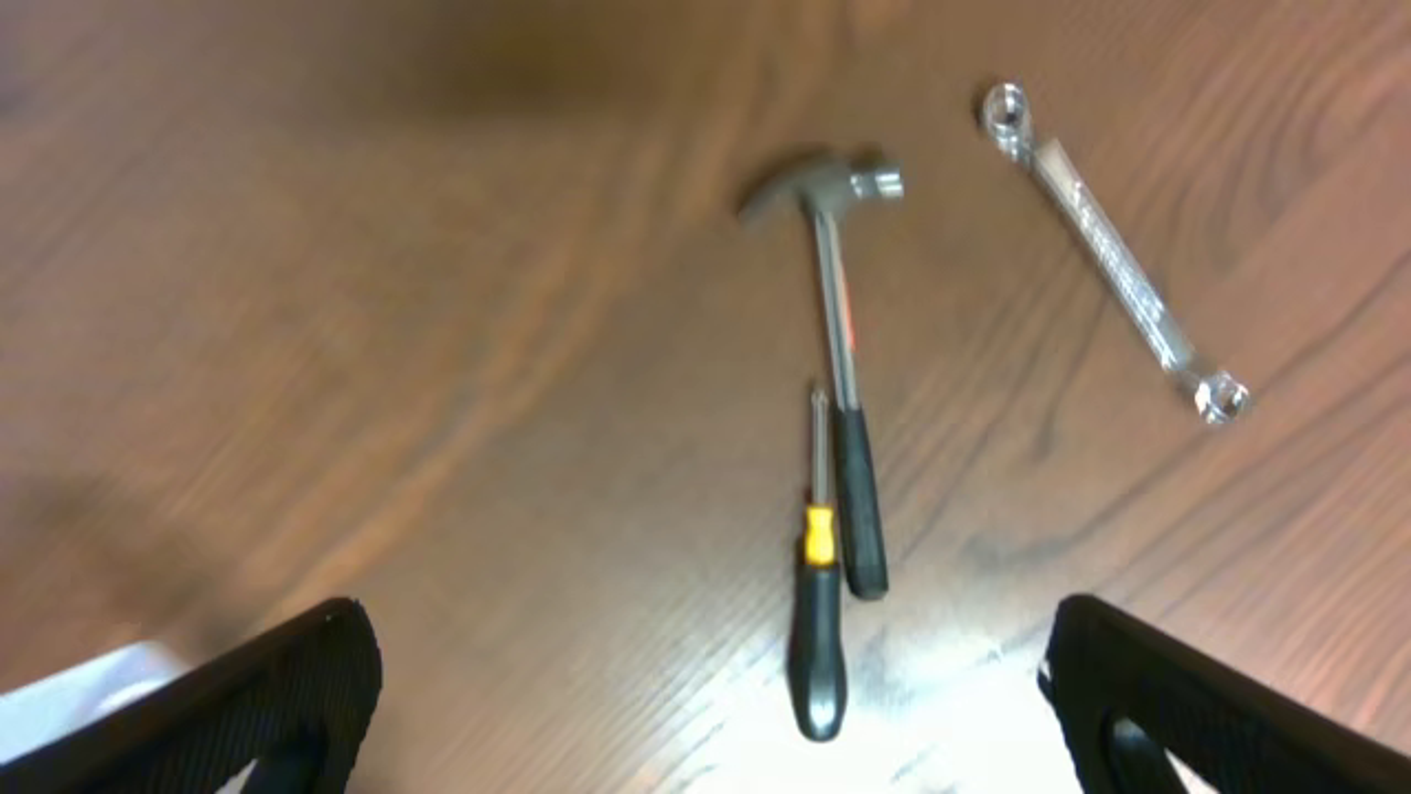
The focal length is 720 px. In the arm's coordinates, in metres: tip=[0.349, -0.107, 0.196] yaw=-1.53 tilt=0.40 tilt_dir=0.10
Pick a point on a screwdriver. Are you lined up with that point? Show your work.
Screwdriver: at (816, 647)
Going straight down, the gripper lands at: (714, 464)
Offset right in the picture ≈ 0.043 m
Offset up in the picture ≈ -0.074 m
Picture right, in the arm's axes = (cos(yaw), sin(yaw)) = (cos(-1.53), sin(-1.53)) = (0.041, -0.999)
Picture up, in the arm's axes = (-sin(yaw), cos(yaw)) = (0.999, 0.041)
Move = offset right × picture right + offset up × picture up = 0.043 × (0.041, -0.999) + (-0.074) × (0.999, 0.041) = (-0.072, -0.046) m
New position = tip + move = (0.349, -0.107) + (-0.072, -0.046) = (0.277, -0.153) m
Distance to move = √((-0.072)² + (-0.046)²) = 0.085 m
Lined up (within 0.02 m)? 0.085 ≥ 0.02, so no
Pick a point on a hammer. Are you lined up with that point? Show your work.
Hammer: at (830, 184)
Going straight down, the gripper lands at: (714, 464)
Offset right in the picture ≈ 0.047 m
Offset up in the picture ≈ 0.116 m
Picture right, in the arm's axes = (cos(yaw), sin(yaw)) = (cos(-1.53), sin(-1.53)) = (0.041, -0.999)
Picture up, in the arm's axes = (-sin(yaw), cos(yaw)) = (0.999, 0.041)
Move = offset right × picture right + offset up × picture up = 0.047 × (0.041, -0.999) + 0.116 × (0.999, 0.041) = (0.118, -0.042) m
New position = tip + move = (0.349, -0.107) + (0.118, -0.042) = (0.467, -0.149) m
Distance to move = √(0.118² + (-0.042)²) = 0.125 m
Lined up (within 0.02 m)? 0.125 ≥ 0.02, so no
